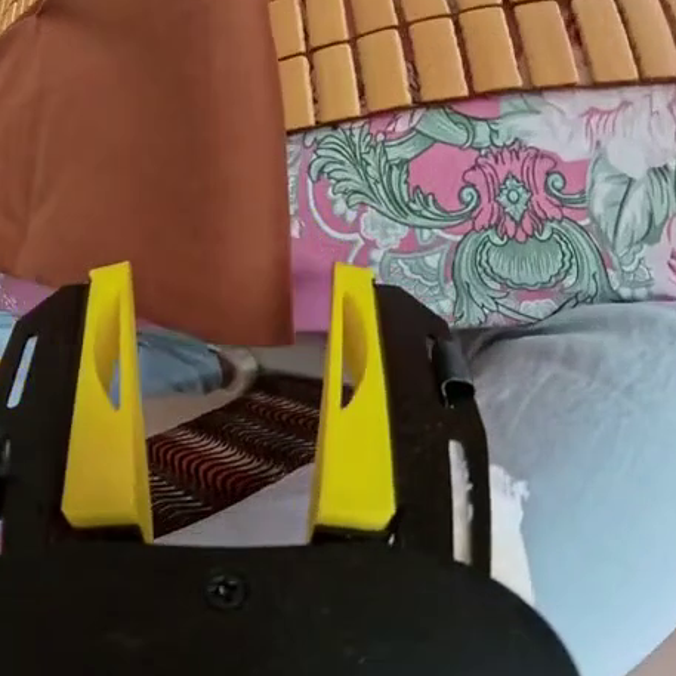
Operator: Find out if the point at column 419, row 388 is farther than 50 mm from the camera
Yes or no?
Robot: Yes
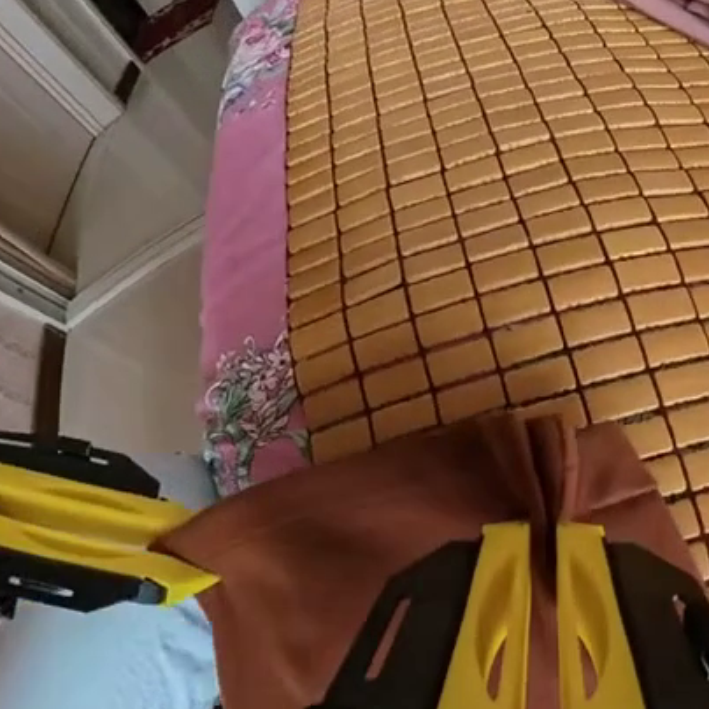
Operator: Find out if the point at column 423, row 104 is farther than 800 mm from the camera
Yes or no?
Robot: No
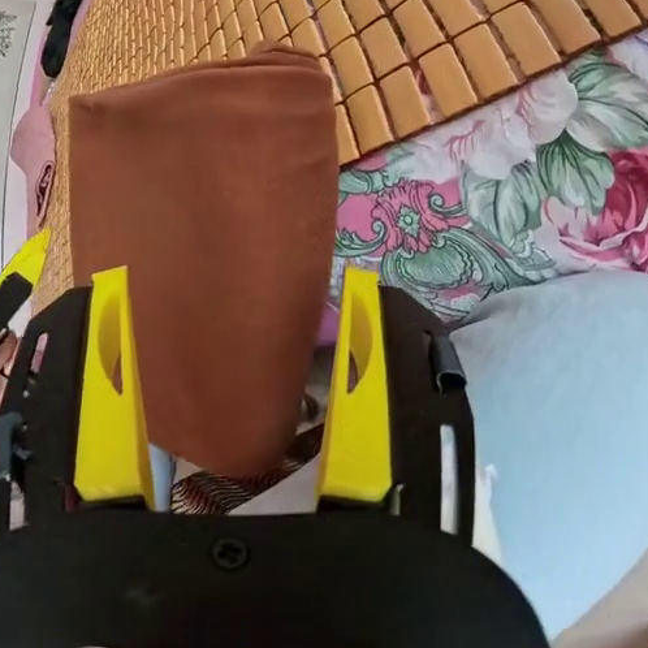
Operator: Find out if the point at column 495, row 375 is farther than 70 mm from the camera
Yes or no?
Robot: Yes
